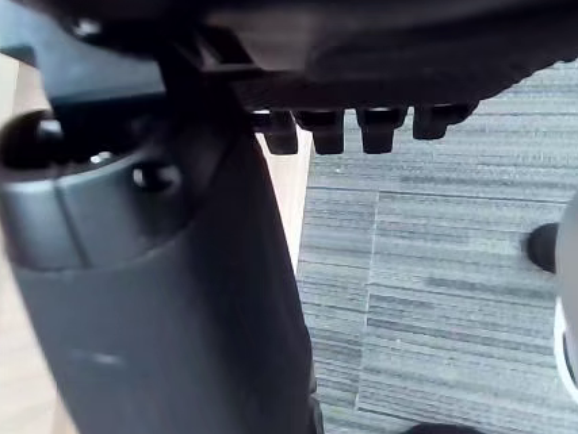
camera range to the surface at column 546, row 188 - 51.7 cm
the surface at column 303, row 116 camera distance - 10.7 cm
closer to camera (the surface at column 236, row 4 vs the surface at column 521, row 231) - The surface at column 236, row 4
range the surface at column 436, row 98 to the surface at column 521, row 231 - 53.8 cm
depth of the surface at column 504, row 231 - 53.4 cm
